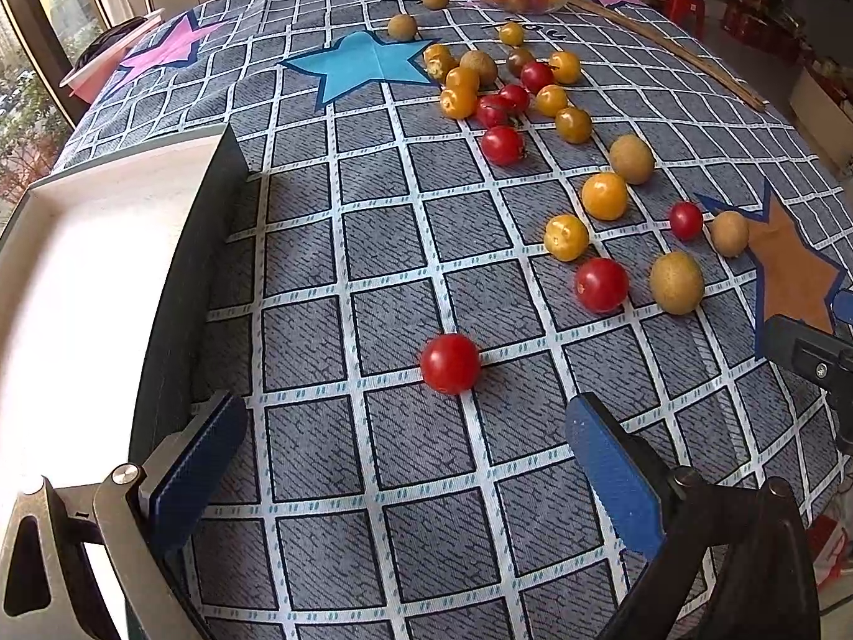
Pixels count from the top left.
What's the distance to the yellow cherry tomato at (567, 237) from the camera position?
~0.150 metres
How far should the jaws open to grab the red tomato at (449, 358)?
~0.021 metres
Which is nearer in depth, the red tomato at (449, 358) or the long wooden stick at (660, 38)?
the red tomato
